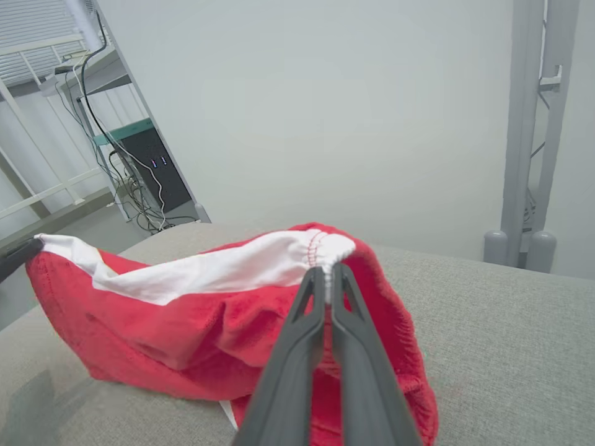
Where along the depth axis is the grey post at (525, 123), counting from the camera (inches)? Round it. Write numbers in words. Seventeen inches.
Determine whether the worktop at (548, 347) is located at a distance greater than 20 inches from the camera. No.
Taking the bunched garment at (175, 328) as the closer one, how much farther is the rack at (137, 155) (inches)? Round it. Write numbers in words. Sixty-one inches.
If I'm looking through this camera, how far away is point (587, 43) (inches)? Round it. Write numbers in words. Fourteen inches.
